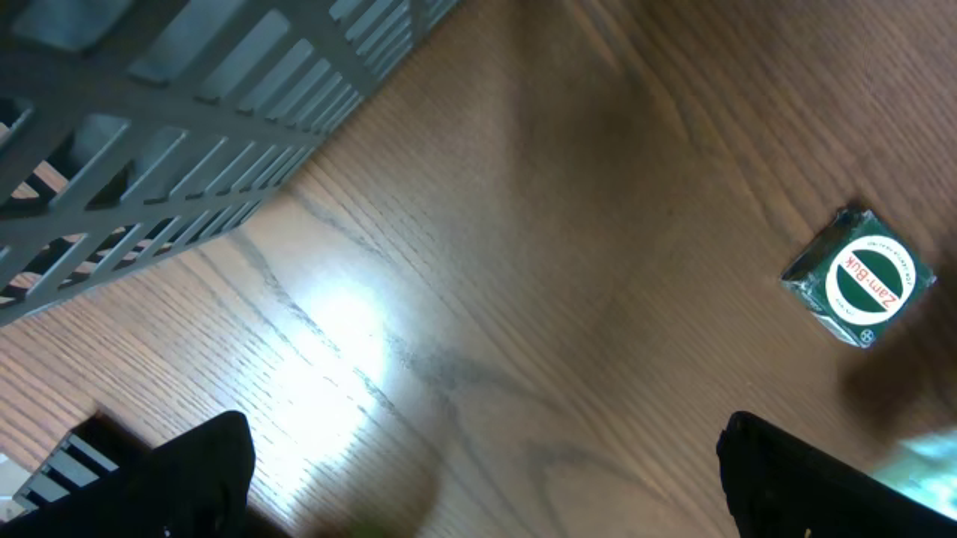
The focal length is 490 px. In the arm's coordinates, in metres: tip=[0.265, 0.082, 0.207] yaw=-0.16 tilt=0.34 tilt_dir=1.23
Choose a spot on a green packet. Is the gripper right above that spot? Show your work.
Green packet: pixel (856, 277)
Spot straight below the gripper: (458, 282)
Offset right in the picture: about 0.249 m
Offset up in the picture: about 0.009 m
Picture right, in the arm's axes = (cos(yaw), sin(yaw)) = (cos(-0.16), sin(-0.16)) = (0.987, -0.159)
Picture up, in the arm's axes = (-sin(yaw), cos(yaw)) = (0.159, 0.987)
Move = offset right * picture right + offset up * picture up = 0.249 * (0.987, -0.159) + 0.009 * (0.159, 0.987) = (0.247, -0.031) m
Goal = tip + move = (0.265, 0.082) + (0.247, -0.031) = (0.512, 0.051) m
Length of the move = sqrt(0.247^2 + (-0.031)^2) = 0.249 m
Lined up (within 0.02 m)? 0.249 >= 0.02, so no
